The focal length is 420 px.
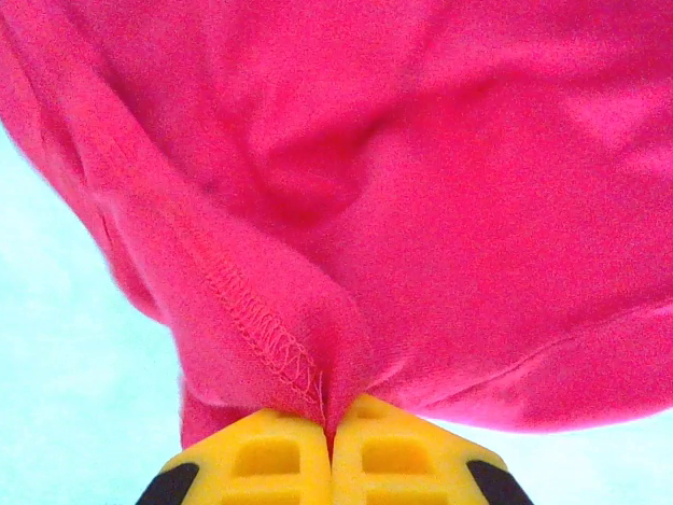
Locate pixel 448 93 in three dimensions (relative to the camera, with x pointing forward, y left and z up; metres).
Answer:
(0.187, -0.049, 0.070)

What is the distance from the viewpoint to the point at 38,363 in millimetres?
242

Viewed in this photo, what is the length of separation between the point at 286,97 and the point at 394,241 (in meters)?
0.080

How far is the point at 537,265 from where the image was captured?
0.632 feet

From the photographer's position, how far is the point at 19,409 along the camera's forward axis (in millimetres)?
248

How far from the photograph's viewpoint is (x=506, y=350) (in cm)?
19.2

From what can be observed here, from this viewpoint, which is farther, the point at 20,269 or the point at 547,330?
the point at 20,269

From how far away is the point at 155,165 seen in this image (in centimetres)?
18.8

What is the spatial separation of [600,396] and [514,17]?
17.5 cm

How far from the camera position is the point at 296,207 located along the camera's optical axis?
0.195 meters

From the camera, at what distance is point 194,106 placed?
0.197 m

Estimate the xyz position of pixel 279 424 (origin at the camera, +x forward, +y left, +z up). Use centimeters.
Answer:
(7.5, 1.0, -3.1)

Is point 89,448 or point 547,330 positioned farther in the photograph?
point 89,448

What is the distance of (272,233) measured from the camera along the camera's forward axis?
0.633ft

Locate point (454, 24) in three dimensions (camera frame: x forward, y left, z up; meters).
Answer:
(0.180, -0.050, 0.097)

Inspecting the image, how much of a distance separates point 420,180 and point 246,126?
0.272 ft

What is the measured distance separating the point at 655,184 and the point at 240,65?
19.1 cm

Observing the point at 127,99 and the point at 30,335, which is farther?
the point at 30,335

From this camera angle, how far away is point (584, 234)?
19.1cm

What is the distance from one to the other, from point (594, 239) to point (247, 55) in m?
0.176

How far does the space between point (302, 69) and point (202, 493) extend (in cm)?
17.2
